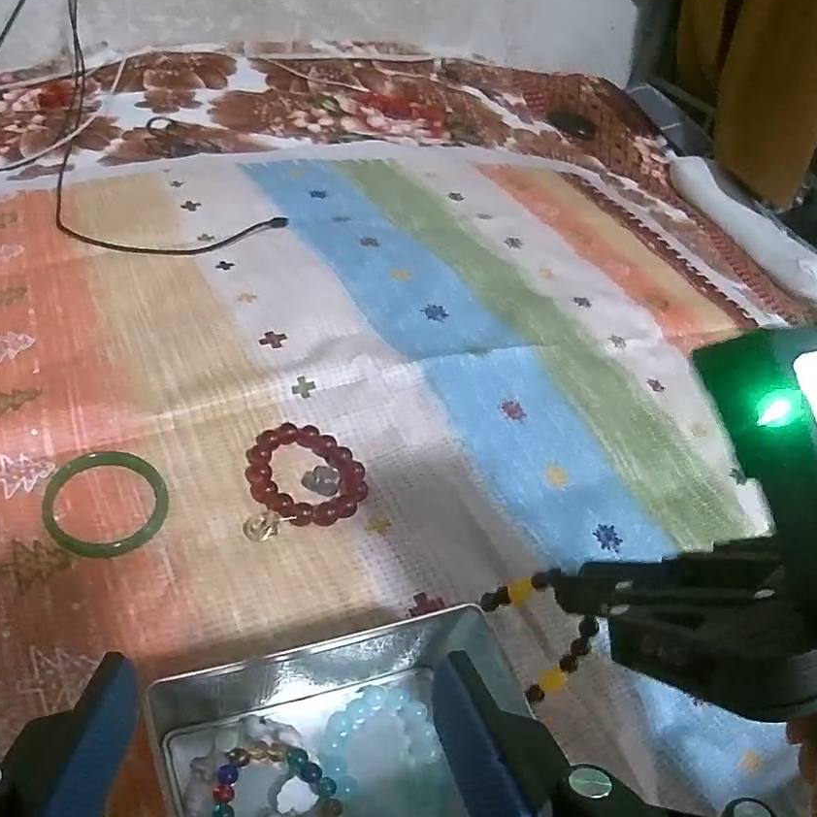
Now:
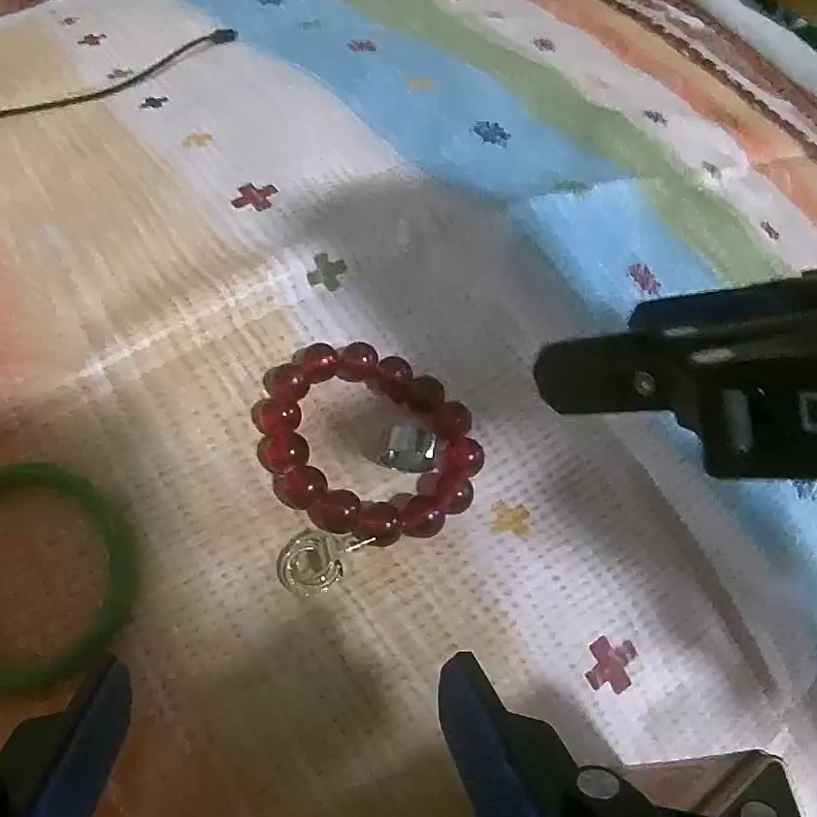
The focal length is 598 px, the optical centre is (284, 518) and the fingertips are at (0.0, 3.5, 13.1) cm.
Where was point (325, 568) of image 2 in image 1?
[268, 530]
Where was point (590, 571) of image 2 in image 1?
[421, 556]
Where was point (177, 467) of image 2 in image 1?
[202, 470]
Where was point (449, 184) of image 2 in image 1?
[393, 344]
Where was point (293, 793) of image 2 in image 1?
[226, 628]
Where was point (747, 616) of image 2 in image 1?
[534, 603]
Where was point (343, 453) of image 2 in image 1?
[289, 477]
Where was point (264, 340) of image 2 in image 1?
[262, 417]
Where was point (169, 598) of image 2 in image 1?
[184, 527]
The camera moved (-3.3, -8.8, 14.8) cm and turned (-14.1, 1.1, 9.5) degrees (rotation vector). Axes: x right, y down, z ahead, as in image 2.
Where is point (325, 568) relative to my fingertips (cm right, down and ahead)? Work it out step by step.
In image 1: (268, 530)
Lens distortion: small
Without the rotation = (268, 530) rotated by (14.1, -1.1, -9.5) degrees = (246, 385)
Shift in y = 385 - 568 = -183 px
Pixels from centre = 385 - 518 = -133 px
Depth = (focal length * move down - pixels from centre * move ahead) / shift = (598 * (-8.8) - (-133) * 14.8) / (-183) = (-5262.4 - (-1968.4)) / (-183) = -3294 / (-183) = 18.0 cm
Right of the camera = (x - centre x) * depth / focal length = (325 - 284) * 18.0 / 598 = 1.2 cm
Down from the camera = (y - centre y) * depth / focal length = (568 - 518) * 18.0 / 598 = 1.5 cm
From the fingertips = (right, down, depth) - fingertips = (1.2, 1.5, 18.0) - (0.0, 3.5, 13.1) = (1.2, -2.0, 4.9) cm
If I closed now, would that point be between the fingertips? no
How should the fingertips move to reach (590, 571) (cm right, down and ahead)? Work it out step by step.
In image 1: (421, 556)
Lens distortion: too large to triangulate
Estimated depth ≈ 17.5 cm
Right of the camera ≈ 9.9 cm
Down from the camera ≈ 1.7 cm
From the fingertips = (right, down, depth) - fingertips = (9.9, 1.7, 17.5) - (0.0, 3.5, 13.1) = (9.9, -1.8, 4.4) cm
If I closed now, would that point be between the fingertips? no
